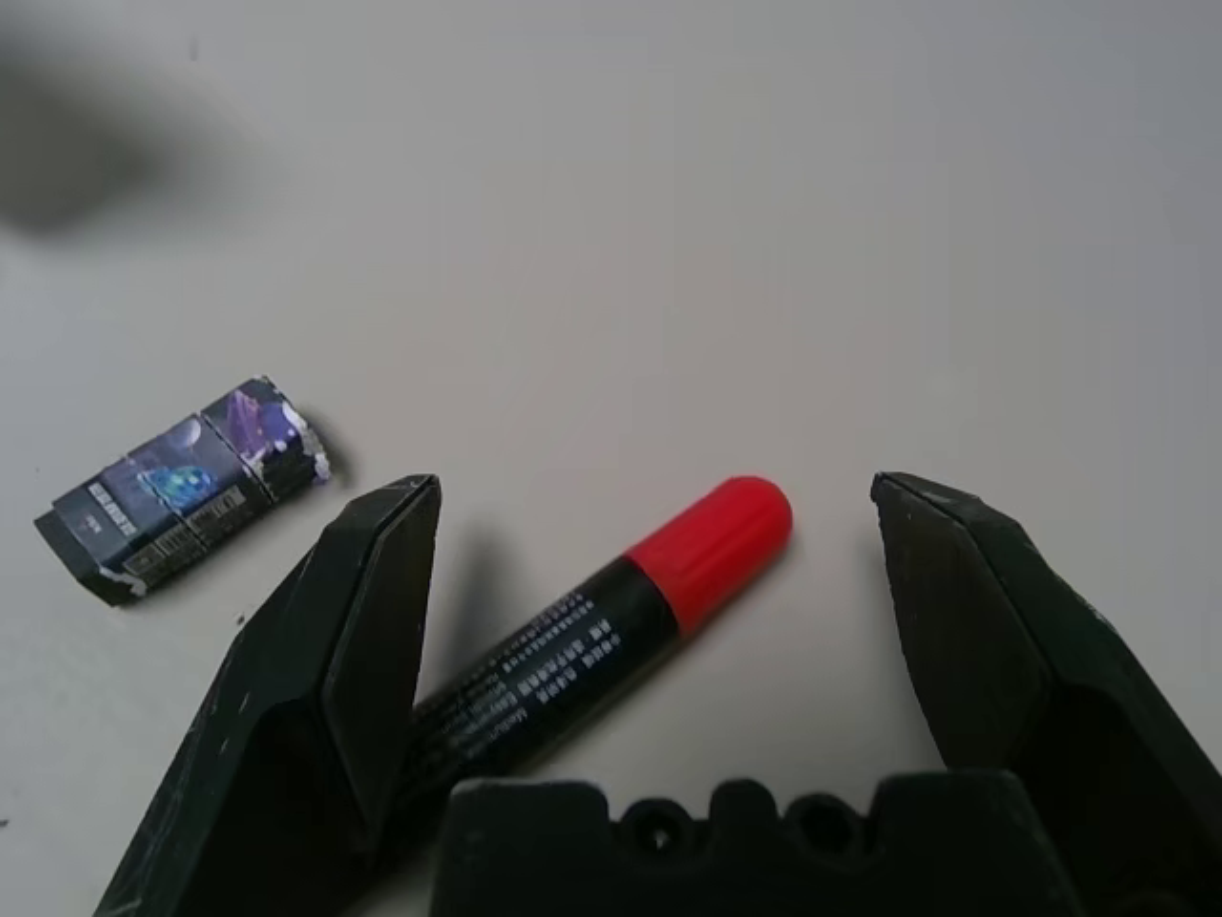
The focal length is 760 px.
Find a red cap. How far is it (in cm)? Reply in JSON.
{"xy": [722, 539], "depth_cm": 13.1}
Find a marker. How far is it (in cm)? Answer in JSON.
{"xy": [541, 682], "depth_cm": 11.5}
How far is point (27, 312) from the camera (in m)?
0.152
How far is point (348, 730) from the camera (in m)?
0.081
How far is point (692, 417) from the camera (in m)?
0.157
